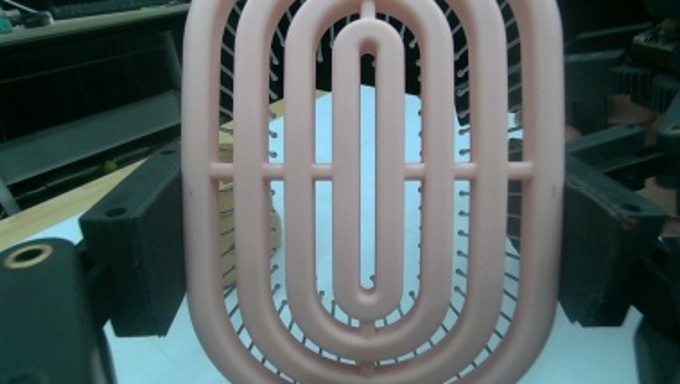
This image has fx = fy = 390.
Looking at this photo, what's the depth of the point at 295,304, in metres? Approximately 0.080 metres.
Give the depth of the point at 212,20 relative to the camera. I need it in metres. Approximately 0.078 metres.
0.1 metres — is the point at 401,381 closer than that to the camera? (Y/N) Y.
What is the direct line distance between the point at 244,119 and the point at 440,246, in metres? Approximately 0.047 metres.
